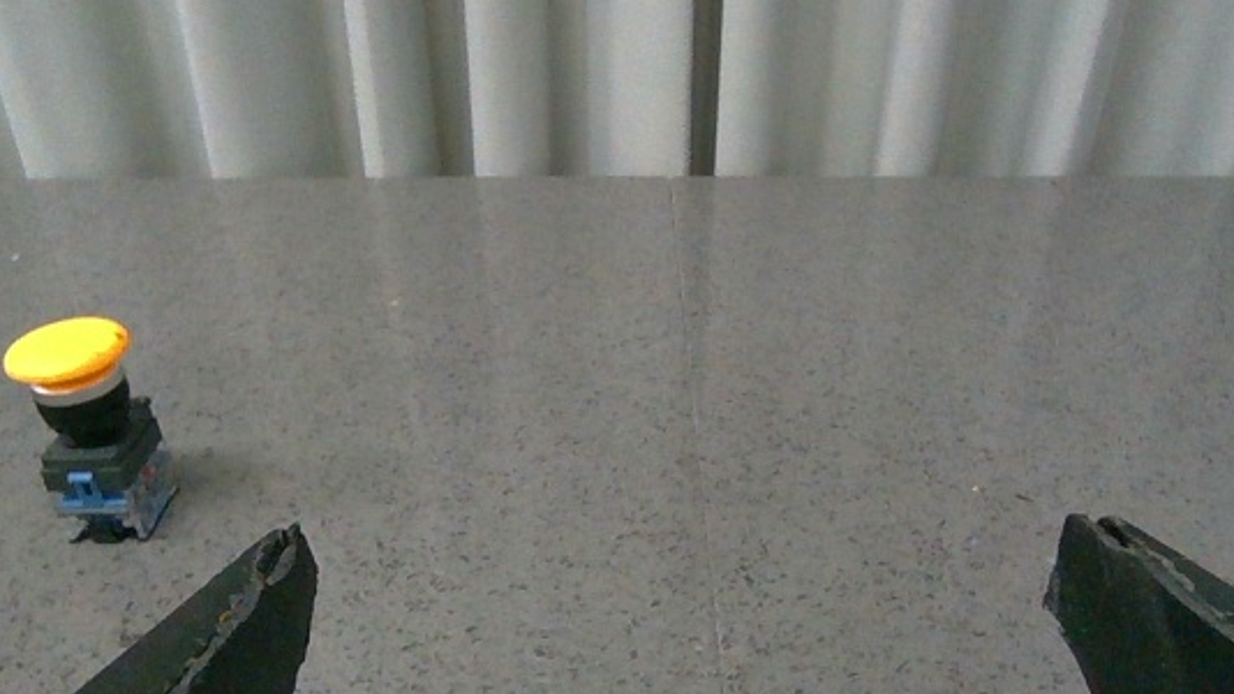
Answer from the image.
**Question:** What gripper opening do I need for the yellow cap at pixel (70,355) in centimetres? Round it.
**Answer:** 4

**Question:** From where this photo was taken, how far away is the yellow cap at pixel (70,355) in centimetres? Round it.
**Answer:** 31

